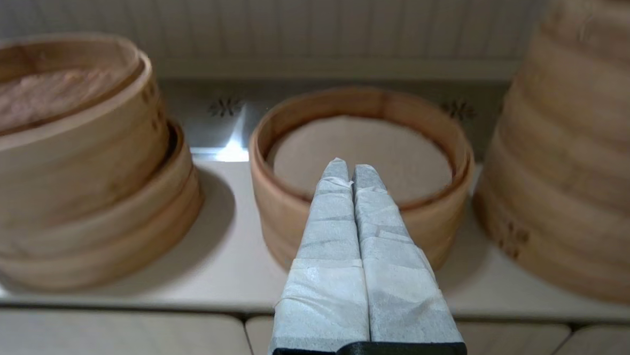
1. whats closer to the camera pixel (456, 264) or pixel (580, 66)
pixel (580, 66)
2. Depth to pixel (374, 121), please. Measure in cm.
47.5 centimetres
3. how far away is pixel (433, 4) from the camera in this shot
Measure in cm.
75.3 centimetres
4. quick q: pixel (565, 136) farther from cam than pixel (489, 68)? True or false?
false
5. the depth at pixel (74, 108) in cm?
32.8 centimetres
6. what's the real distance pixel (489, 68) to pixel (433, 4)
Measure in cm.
21.4 centimetres
